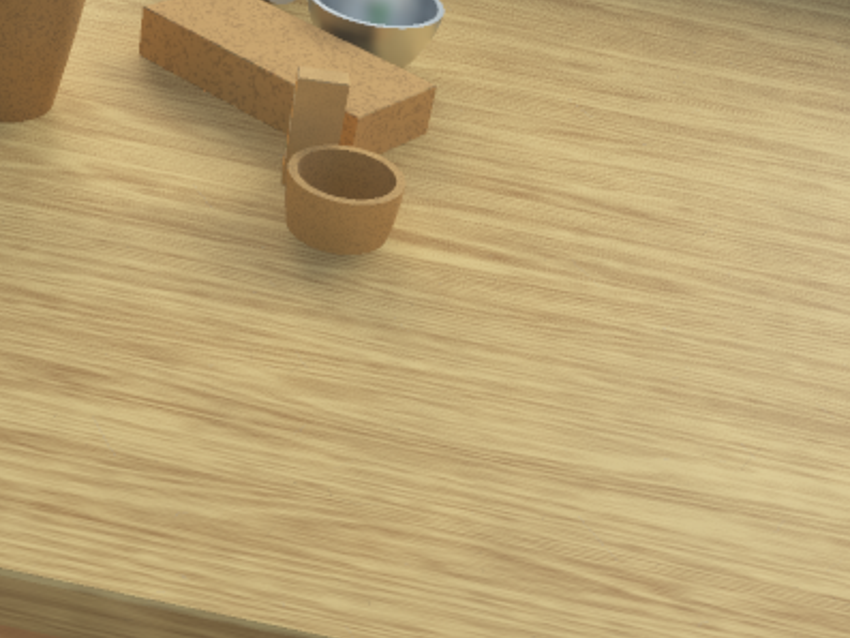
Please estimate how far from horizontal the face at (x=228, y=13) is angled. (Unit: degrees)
0
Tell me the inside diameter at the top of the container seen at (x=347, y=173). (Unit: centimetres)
5.3
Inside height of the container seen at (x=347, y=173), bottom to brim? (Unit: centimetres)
2.8
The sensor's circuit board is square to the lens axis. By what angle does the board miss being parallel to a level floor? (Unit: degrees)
57
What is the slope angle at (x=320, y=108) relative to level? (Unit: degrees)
90
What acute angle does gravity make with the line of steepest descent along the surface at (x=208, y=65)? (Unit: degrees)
0
